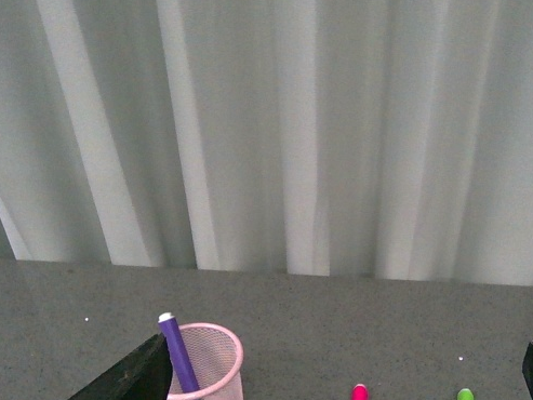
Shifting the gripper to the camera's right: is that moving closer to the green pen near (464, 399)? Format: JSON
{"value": "yes"}
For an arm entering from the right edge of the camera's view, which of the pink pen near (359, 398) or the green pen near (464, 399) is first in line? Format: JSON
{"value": "the green pen"}
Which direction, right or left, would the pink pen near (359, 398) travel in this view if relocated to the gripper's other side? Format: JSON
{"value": "left"}
